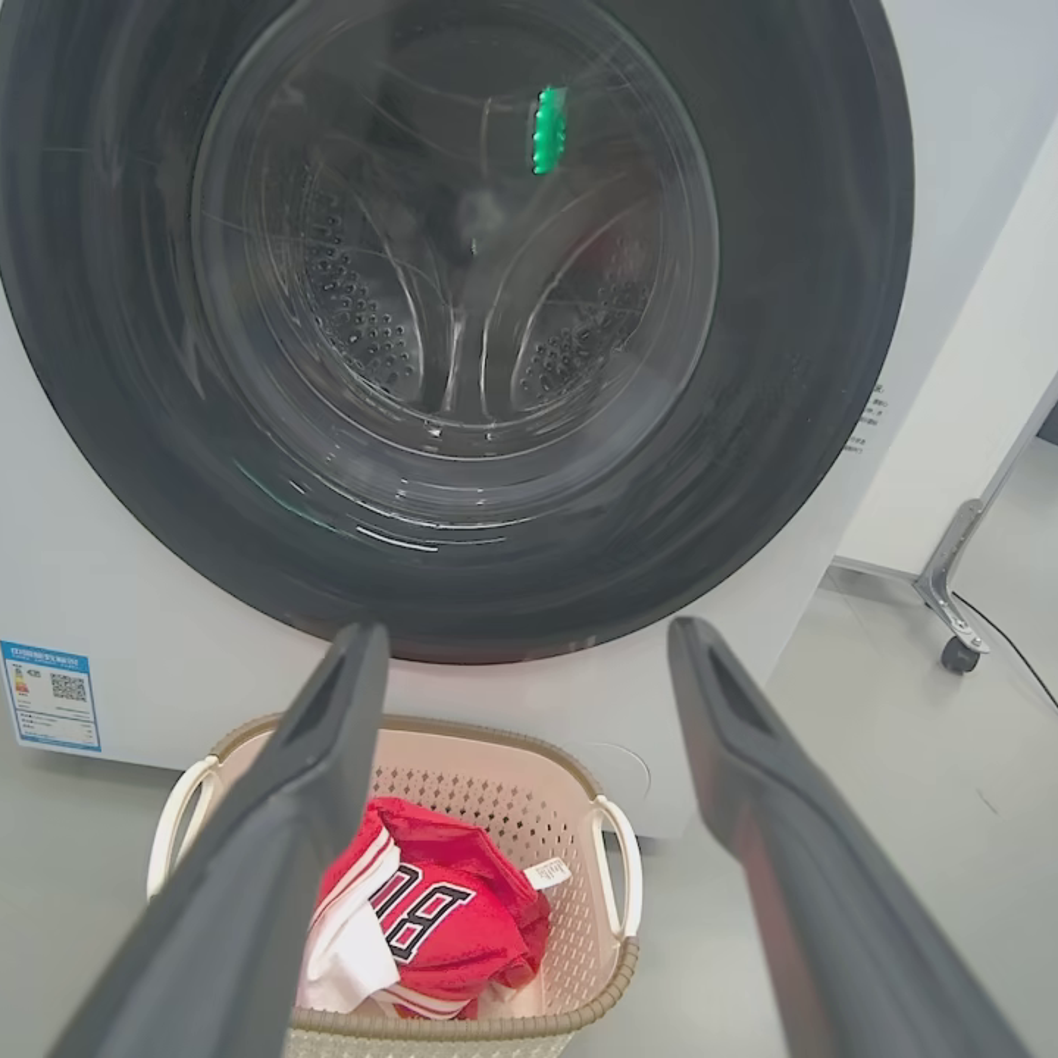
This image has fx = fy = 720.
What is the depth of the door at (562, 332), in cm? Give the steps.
Physical span: about 44.0 cm
Endpoints: (18, 332), (892, 332)
Span in pixels = 892 - 18 = 874 px
Depth = focal length * physical span / span in pixels = 720 * 44.0 / 874 = 36.2 cm
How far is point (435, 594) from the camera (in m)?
0.460
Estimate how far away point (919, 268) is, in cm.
38.5
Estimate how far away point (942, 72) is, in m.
0.347
